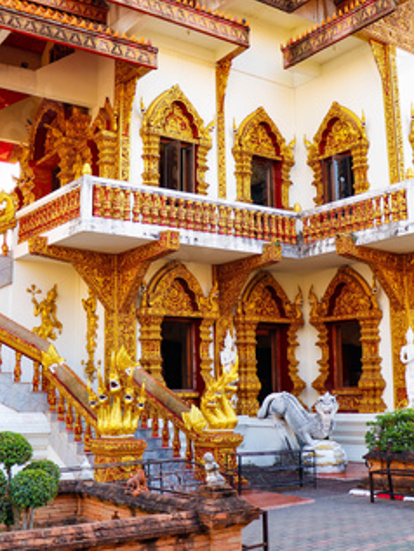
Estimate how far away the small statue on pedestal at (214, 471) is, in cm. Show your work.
Opposite edges: (210, 451), (214, 487)
Actual size ≈ 25.1 cm
Size in the image = sqrt((214 - 210)^2 + (487 - 451)^2) = 36 px
Focal length ≈ 750 px
Distance = focal length * actual size / size in the image = 750 * 25.1 / 36 = 522.9 cm
